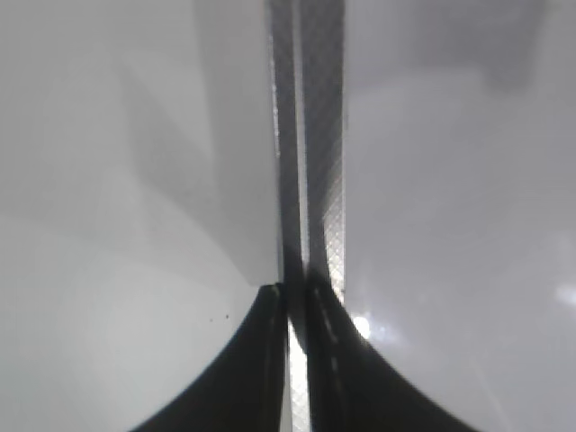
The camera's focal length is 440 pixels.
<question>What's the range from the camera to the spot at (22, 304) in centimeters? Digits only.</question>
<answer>12.5</answer>
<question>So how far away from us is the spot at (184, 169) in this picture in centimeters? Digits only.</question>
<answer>11.1</answer>
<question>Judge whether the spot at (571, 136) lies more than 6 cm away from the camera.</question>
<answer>Yes</answer>
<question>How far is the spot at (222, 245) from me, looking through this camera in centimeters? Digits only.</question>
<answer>12.0</answer>
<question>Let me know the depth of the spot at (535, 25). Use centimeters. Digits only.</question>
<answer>10.1</answer>
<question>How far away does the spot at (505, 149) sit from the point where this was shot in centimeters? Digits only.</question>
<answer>11.3</answer>
